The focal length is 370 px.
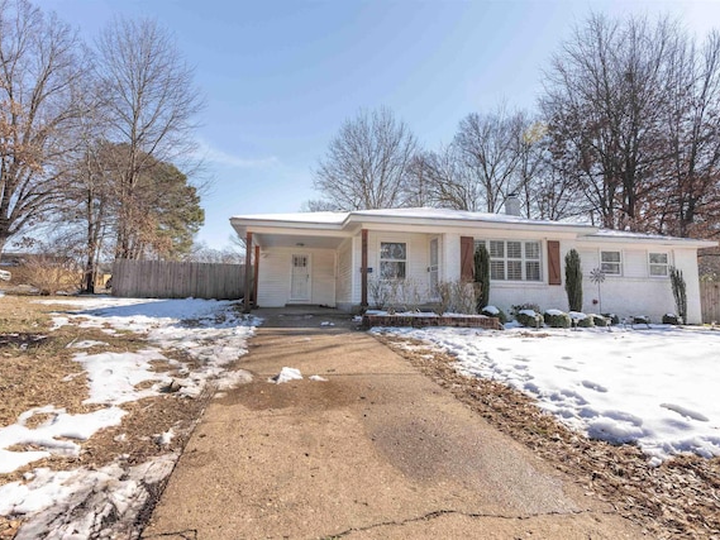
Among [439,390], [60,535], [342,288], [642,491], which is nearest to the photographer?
[60,535]

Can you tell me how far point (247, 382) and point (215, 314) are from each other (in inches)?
254

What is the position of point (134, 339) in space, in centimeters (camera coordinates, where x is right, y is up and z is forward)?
(-376, -116, 619)

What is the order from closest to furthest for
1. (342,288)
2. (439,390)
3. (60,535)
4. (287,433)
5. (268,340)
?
(60,535)
(287,433)
(439,390)
(268,340)
(342,288)

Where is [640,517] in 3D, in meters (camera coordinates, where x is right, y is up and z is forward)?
(1.41, -1.24, 1.86)

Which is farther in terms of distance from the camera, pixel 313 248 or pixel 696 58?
pixel 696 58

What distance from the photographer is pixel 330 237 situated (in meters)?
11.9

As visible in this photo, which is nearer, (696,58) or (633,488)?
(633,488)

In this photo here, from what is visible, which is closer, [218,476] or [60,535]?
[60,535]

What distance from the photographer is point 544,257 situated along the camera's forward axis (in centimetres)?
1128

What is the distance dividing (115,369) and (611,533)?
4719 millimetres

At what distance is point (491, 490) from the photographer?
2116 mm

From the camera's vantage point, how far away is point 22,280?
591 inches

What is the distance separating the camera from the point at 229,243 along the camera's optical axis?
117 feet

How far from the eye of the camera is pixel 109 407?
3237 mm

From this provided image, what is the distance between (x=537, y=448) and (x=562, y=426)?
495 millimetres

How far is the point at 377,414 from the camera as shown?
10.9 feet

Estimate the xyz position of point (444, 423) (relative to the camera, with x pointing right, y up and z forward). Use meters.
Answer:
(0.72, -1.30, 3.14)

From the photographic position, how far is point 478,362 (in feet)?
16.9

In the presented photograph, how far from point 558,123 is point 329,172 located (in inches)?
547

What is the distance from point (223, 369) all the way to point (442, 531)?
11.9ft

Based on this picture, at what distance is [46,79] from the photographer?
54.8ft

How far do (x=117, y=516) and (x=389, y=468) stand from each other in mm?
1476
